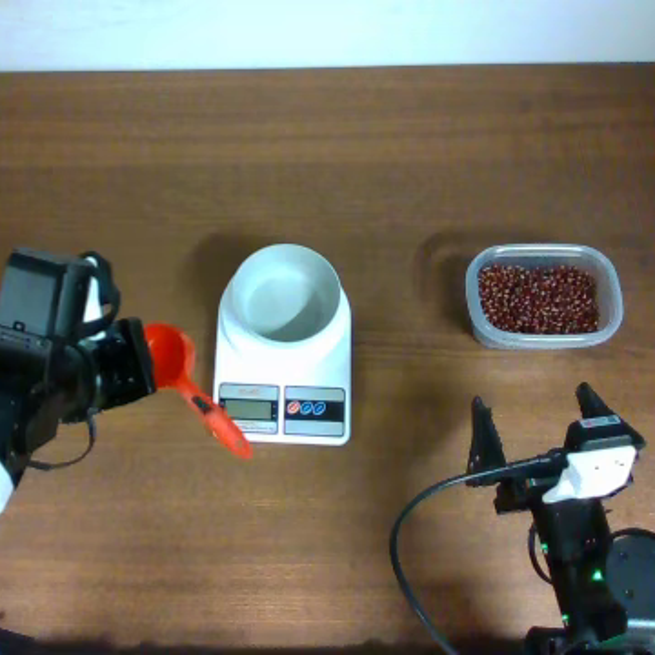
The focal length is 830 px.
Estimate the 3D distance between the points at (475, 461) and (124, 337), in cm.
33.8
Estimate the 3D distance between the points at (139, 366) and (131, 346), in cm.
1.7
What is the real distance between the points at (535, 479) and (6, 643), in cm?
46.4
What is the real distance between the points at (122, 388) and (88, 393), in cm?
4.5
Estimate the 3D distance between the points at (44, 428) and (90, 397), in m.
0.10
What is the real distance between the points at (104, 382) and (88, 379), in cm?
2.4
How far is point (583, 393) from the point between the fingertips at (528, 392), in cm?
4.8
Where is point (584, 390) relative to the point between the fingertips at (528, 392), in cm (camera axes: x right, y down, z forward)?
4.8, -0.2, -1.0
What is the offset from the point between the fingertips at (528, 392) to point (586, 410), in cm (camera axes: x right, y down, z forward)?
5.2, 1.6, -0.4
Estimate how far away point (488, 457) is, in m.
0.70
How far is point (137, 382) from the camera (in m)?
0.66
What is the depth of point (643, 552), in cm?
59.6
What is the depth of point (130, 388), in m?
0.66
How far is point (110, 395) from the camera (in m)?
0.66
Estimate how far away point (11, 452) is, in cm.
50.4
